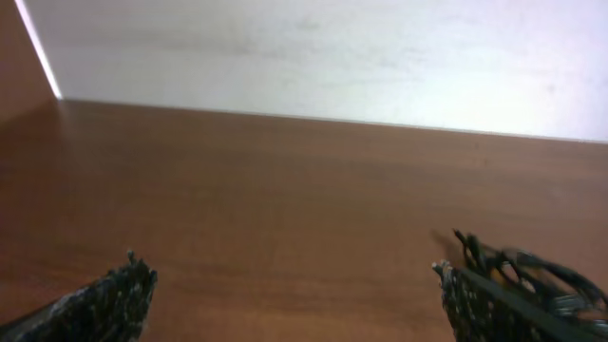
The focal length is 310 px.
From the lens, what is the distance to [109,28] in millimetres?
559

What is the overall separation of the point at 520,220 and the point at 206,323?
15.10 inches

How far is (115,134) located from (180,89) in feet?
0.512

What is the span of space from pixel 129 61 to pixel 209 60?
0.158m

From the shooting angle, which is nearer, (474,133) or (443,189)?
(443,189)

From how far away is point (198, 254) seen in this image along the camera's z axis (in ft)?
1.026

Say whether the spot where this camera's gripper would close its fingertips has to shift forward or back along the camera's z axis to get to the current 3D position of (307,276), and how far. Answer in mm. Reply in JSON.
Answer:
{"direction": "forward", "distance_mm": 203}

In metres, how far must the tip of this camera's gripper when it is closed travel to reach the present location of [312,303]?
0.197

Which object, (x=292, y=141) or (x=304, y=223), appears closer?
(x=304, y=223)

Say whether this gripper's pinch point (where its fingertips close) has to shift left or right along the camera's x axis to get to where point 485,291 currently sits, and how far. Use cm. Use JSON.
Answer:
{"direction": "right", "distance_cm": 4.7}

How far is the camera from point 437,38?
53.2cm

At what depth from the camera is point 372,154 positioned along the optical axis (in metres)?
0.511

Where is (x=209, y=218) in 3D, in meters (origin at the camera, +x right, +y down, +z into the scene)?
(-0.110, 0.055, 0.357)

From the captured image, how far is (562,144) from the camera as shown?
0.590 m

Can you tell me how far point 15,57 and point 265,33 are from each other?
444mm

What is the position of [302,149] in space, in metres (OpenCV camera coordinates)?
(-0.003, -0.036, 0.510)

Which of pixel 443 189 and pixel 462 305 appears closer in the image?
pixel 462 305

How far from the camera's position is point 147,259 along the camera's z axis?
303mm

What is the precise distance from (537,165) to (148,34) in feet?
2.362

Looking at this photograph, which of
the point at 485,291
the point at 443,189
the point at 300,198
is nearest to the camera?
the point at 485,291

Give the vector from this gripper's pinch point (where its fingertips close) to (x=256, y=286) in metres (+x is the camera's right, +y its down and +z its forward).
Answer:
(-0.043, 0.073, 0.190)

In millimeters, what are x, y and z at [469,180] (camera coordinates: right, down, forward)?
(249, 13, 463)

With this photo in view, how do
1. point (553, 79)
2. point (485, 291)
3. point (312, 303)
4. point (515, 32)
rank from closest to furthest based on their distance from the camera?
point (485, 291)
point (312, 303)
point (515, 32)
point (553, 79)

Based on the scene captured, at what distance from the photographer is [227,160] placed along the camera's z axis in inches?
18.49

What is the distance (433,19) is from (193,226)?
19.60 inches

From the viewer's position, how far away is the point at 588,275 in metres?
0.319

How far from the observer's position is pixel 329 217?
373mm
